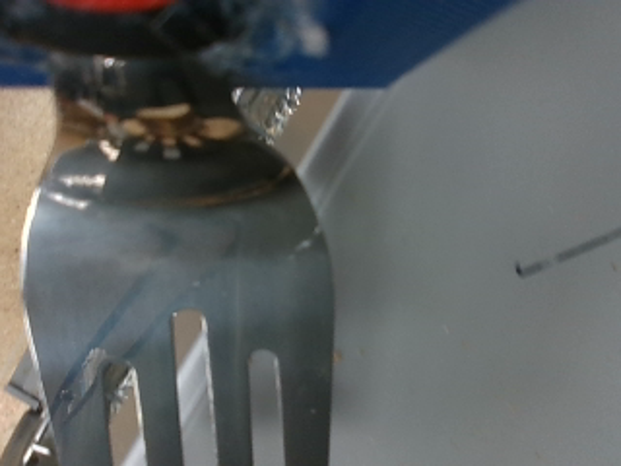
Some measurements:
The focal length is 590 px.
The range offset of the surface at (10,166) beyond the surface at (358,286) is 0.213 m.
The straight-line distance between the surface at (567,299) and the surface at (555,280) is 0.007 m.
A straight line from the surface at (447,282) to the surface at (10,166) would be 0.316 m long.
